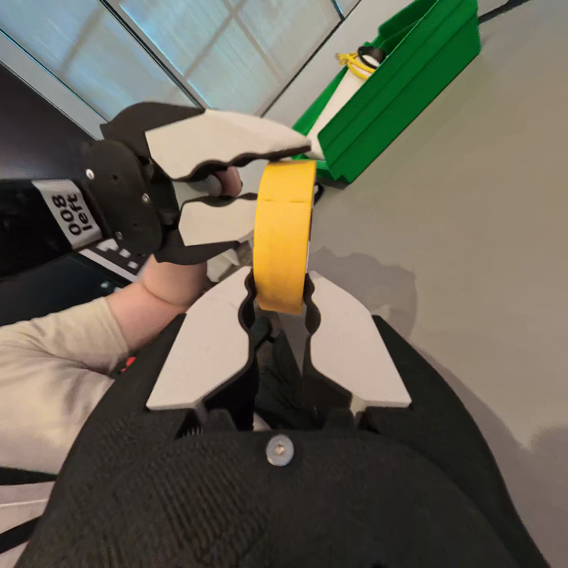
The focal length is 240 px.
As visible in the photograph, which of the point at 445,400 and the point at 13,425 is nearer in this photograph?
the point at 445,400

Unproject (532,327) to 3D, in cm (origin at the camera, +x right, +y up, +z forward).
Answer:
(15.8, -2.8, 15.1)

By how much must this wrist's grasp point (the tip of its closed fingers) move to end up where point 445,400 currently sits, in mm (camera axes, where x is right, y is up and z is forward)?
(44, -38, -82)

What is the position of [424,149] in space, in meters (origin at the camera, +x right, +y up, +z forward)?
(0.193, 0.185, 0.328)

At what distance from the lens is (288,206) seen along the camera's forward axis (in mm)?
109

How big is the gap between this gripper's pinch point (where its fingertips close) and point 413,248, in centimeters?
17.4

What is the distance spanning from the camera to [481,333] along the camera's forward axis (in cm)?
16.8

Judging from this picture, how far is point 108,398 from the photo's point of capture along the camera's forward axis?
6.4cm

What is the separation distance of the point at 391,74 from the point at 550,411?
1.384 ft

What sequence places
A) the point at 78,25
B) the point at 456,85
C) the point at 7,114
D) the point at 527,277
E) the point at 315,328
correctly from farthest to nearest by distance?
1. the point at 78,25
2. the point at 7,114
3. the point at 456,85
4. the point at 527,277
5. the point at 315,328

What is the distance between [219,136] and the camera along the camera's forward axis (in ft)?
0.403

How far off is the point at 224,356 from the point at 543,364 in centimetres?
18.3

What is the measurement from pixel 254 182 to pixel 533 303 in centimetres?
287.6

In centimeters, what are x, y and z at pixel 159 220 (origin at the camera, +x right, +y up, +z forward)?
(-8.1, 4.1, 15.5)

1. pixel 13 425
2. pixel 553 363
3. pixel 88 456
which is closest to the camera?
pixel 88 456

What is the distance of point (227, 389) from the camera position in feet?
0.219

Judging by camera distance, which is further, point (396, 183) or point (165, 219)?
point (396, 183)

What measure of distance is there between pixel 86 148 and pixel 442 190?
32.1 cm

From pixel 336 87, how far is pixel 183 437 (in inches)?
25.62

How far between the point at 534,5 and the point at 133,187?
591 millimetres

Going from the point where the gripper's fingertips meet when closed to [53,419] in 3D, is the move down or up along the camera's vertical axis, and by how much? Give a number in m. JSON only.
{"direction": "down", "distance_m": 0.153}

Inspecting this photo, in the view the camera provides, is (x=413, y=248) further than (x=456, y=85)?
No

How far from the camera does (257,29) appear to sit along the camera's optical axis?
86.61 inches

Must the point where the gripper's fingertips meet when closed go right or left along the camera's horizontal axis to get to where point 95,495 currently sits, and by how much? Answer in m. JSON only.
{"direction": "left", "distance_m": 0.036}

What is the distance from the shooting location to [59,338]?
33.0 cm

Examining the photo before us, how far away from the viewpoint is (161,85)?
2.213 m

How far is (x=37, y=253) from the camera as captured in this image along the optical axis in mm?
120
